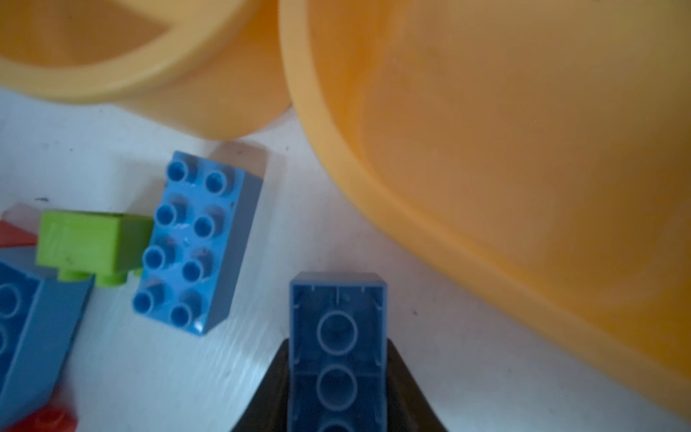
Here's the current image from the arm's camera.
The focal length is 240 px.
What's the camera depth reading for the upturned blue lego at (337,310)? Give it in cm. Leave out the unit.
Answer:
7.7
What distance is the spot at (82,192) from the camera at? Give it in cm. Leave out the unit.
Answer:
12.3
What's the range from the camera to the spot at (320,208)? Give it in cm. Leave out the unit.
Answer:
11.0
